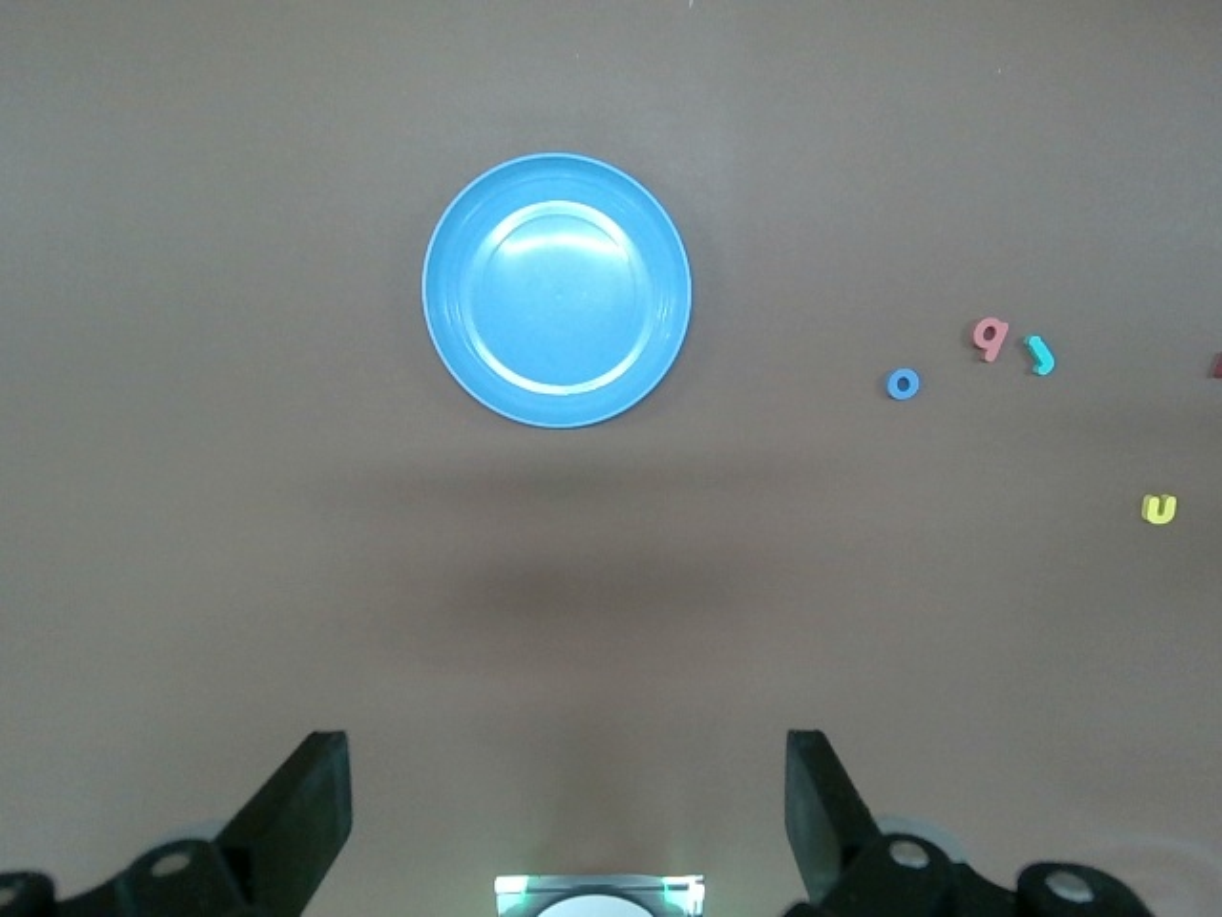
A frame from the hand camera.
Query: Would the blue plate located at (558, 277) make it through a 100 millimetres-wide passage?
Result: no
